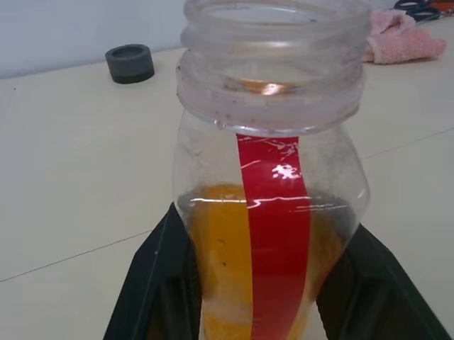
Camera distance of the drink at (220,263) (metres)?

0.064

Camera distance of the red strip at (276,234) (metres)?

0.059

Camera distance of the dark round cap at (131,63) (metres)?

0.379

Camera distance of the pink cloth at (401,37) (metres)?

0.400

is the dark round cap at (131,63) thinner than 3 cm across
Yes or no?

no

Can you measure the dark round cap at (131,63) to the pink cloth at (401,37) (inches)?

15.0

